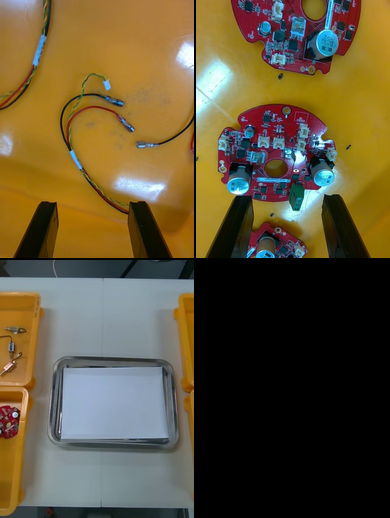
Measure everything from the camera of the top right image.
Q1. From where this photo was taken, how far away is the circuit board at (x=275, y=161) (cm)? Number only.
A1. 13.5

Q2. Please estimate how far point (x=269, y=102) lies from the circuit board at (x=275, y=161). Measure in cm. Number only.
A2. 5.0

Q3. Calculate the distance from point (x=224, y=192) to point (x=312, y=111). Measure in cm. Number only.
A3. 10.3

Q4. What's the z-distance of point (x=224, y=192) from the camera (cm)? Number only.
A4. 13.7

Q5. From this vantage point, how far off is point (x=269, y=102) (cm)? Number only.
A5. 12.4

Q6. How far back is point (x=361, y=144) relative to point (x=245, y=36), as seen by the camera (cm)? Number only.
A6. 4.5

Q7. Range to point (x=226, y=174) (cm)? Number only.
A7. 12.7

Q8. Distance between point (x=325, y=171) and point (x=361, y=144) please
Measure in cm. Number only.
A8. 5.1

